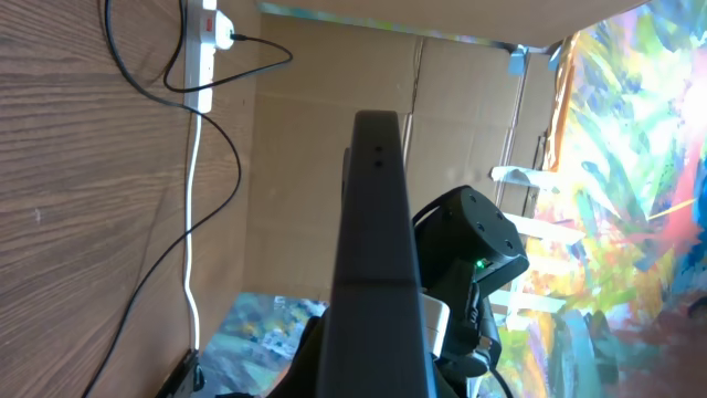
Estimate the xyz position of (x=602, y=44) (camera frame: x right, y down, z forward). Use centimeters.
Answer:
(69.2, -43.2, 99.0)

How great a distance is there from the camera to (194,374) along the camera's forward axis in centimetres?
66.0

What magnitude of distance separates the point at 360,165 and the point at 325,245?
3.272 ft

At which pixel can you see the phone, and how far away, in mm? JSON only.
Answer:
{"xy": [376, 254], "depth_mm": 74}

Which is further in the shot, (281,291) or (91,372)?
(281,291)

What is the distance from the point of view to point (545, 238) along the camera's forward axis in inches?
43.65

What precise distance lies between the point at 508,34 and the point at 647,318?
3.415ft

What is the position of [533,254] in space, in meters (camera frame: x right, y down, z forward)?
(0.559, 0.173, 1.118)

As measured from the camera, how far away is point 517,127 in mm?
1031

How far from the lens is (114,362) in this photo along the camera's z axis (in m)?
0.436

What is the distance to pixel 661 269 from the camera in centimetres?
114.4

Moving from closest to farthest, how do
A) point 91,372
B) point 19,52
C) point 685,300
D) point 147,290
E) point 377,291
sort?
point 377,291
point 19,52
point 91,372
point 147,290
point 685,300

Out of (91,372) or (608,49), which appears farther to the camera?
(608,49)

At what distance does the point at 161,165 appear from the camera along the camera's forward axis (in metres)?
0.505

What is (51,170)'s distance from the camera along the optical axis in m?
0.311

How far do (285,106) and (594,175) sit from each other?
93.9cm

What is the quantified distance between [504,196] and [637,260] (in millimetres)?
507

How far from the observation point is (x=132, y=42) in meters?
0.408
